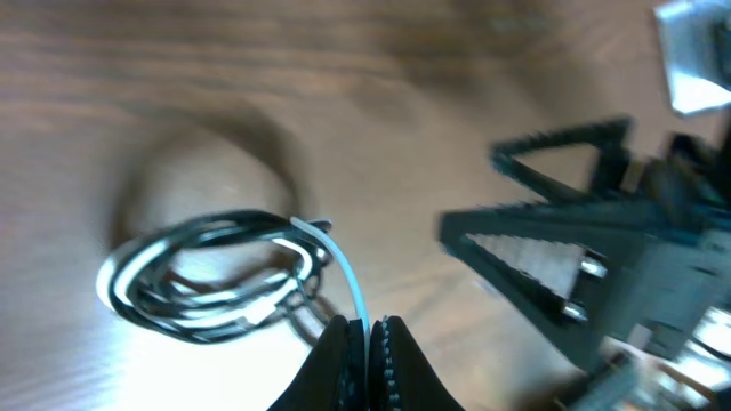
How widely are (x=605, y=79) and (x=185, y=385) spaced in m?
0.528

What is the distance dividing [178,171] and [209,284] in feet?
0.258

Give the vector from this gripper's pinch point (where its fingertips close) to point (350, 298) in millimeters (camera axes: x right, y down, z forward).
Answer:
(-14, 43, 212)

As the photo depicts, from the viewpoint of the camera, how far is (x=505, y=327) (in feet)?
1.321

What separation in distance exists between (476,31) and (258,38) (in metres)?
0.201

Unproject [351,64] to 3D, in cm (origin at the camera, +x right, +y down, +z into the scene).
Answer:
(-1.3, -10.9, 28.5)

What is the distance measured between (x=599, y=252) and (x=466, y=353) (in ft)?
0.949

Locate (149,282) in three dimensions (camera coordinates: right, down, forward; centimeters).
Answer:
(-13.6, 4.8, 22.9)

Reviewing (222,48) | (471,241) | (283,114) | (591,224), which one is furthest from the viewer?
(283,114)

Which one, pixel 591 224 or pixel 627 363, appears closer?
pixel 591 224

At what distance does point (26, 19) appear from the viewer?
0.196m

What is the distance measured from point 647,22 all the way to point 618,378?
0.463m

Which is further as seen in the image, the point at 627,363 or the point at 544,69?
the point at 627,363

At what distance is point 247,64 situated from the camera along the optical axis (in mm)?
250

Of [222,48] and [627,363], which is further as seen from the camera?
[627,363]

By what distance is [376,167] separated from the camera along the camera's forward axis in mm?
305

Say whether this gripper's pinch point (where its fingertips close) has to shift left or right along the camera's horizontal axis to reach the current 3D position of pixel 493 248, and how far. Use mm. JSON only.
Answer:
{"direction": "right", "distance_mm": 55}

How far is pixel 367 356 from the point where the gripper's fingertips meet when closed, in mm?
11

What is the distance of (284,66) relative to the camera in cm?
26.1

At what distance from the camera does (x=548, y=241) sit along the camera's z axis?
0.134m

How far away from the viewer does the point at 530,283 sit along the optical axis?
0.153 meters

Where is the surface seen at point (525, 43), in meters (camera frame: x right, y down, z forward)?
(0.158, -0.163, 0.370)

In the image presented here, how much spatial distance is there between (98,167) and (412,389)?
23.5 cm

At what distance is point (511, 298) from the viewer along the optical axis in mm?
152

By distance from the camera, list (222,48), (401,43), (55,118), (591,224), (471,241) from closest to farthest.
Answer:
1. (591,224)
2. (471,241)
3. (55,118)
4. (222,48)
5. (401,43)

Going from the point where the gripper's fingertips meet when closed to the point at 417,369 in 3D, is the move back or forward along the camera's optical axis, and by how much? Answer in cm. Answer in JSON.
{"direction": "back", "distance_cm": 2.9}

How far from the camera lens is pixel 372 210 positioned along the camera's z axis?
1.011 feet
